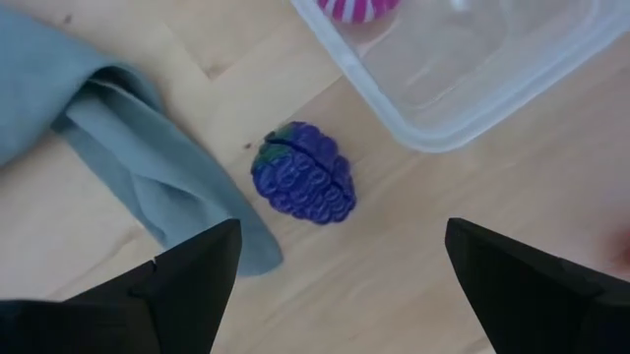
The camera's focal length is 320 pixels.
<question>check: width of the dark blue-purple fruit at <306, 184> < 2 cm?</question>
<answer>no</answer>
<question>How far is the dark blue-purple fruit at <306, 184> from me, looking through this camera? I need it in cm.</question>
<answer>15.7</answer>
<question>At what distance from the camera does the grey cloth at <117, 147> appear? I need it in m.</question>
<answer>0.178</answer>
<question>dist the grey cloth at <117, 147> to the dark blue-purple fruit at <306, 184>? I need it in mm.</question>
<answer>112</answer>
